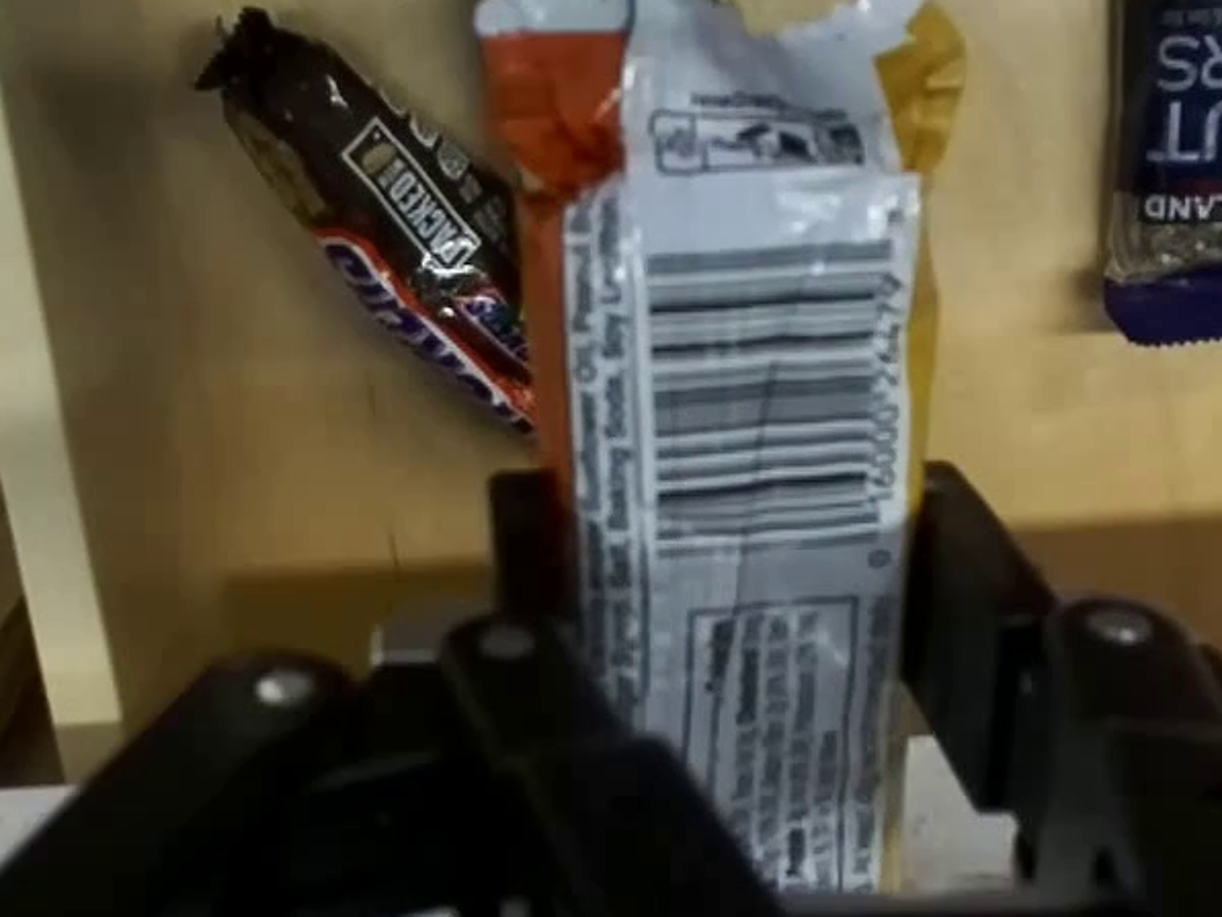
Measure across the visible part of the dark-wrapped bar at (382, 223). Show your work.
Physical size ≈ 3.5 cm
Edges: (343, 275), (450, 135)
Apparent size = √((450 - 343)² + (275 - 135)²) = 176 px
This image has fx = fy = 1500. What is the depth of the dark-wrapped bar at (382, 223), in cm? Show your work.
Distance from the camera = focal length · physical size / apparent size = 1500 · 3.5 / 176 = 29.8 cm
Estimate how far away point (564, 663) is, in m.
0.12
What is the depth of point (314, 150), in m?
0.29
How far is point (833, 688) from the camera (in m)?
0.16
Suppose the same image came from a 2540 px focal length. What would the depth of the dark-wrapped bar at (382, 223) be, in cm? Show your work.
Distance from the camera = focal length · physical size / apparent size = 2540 · 3.5 / 176 = 50.5 cm
